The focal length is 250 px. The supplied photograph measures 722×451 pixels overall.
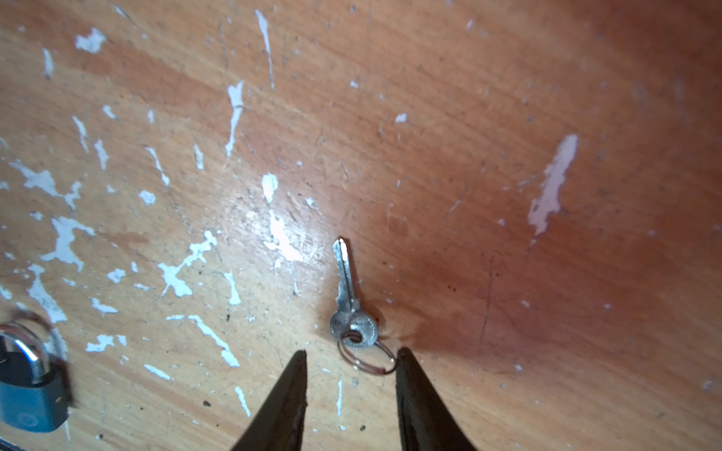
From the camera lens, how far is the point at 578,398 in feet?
0.323

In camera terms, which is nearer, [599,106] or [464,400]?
[599,106]

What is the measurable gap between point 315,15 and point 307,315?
0.098 metres

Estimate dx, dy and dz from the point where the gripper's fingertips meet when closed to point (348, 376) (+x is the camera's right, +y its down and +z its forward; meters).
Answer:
(-0.001, 0.015, 0.018)

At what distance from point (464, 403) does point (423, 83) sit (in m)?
0.119

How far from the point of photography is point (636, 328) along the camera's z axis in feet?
0.284

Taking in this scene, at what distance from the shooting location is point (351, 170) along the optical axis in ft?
0.276

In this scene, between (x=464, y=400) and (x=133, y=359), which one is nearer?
(x=464, y=400)

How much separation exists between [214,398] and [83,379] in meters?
0.081

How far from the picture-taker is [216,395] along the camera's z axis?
0.424 feet

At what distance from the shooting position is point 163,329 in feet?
0.396

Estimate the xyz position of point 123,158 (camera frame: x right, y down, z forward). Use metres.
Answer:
(-0.087, -0.021, 0.096)

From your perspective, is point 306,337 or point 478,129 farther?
point 306,337

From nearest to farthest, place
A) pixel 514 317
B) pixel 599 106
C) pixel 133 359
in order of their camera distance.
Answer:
pixel 599 106, pixel 514 317, pixel 133 359

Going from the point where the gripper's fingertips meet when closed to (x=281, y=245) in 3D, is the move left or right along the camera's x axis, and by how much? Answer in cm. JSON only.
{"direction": "left", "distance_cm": 2.6}

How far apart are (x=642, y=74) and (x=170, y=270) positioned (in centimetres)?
16.9

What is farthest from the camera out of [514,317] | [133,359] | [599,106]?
[133,359]

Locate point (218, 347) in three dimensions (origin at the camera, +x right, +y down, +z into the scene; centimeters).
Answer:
(-6.3, 5.7, 11.9)

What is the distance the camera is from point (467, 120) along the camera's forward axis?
0.075 metres

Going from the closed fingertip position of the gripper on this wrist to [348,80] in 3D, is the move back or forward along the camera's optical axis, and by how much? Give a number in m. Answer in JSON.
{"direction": "back", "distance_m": 0.018}

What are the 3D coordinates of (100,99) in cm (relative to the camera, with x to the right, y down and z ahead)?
(-8.9, -3.9, 9.0)

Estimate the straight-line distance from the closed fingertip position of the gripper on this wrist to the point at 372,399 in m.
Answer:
0.035

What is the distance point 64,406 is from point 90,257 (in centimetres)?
10.2

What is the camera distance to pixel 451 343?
99 mm

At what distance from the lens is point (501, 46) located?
0.068 m

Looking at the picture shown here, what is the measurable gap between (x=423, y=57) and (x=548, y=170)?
0.159ft

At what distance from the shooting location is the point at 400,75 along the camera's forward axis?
0.074 metres
